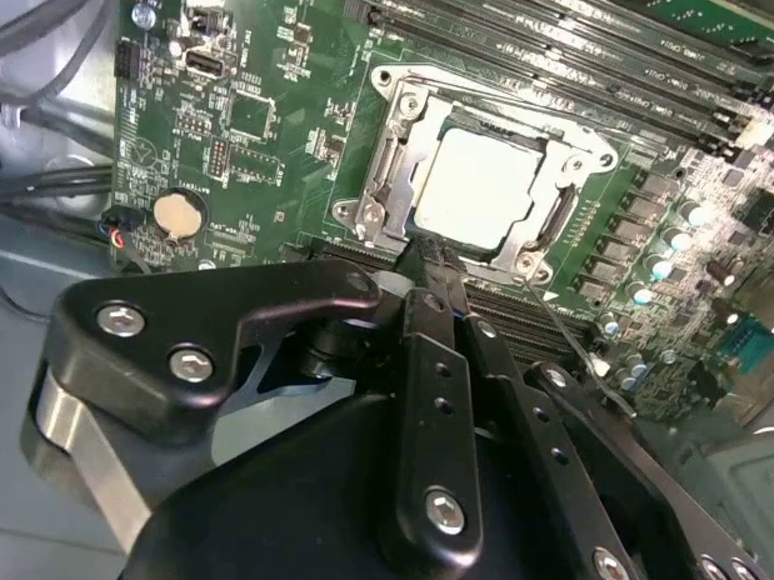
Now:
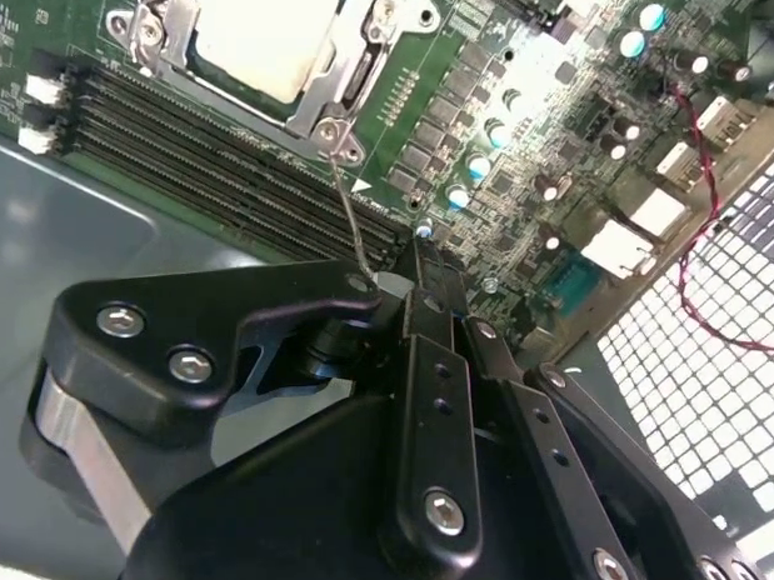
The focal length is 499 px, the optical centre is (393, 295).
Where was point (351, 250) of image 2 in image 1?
[540, 349]
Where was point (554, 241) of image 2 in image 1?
[734, 317]
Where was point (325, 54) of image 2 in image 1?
[525, 206]
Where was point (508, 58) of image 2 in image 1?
[679, 176]
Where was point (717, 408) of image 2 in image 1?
out of view
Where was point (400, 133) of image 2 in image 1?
[584, 250]
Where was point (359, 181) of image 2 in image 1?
[547, 293]
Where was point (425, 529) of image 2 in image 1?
on the gripper
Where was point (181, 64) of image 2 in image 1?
[400, 233]
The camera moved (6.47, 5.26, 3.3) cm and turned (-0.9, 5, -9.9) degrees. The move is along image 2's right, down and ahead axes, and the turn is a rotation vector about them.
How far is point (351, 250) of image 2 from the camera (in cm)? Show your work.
Same point in image 1: (540, 349)
Lens distortion: small
Corrected for the turn = (540, 349) rotated by (0.9, -5, 9.9) degrees = (483, 360)
Shift in x = 483 - 351 = 132 px
Pixels from centre = 483 - 393 = 90 px
Depth = (focal length * move right - pixels from centre * move ahead) / shift = (499 * 6.47 - 90 * 3.3) / 132 = (3228.53 - 297) / 132 = 2931.53 / 132 = 22.2 cm
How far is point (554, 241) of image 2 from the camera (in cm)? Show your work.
Same point in image 1: (734, 317)
Lens distortion: small
Corrected for the turn = (734, 317) rotated by (0.9, -5, 9.9) degrees = (666, 360)
Shift in y = 360 - 241 = 119 px
Pixels from centre = 360 - 295 = 65 px
Depth = (focal length * move down - pixels from centre * move ahead) / shift = (499 * 5.26 - 65 * 3.3) / 119 = (2624.74 - 214.5) / 119 = 2410.24 / 119 = 20.3 cm
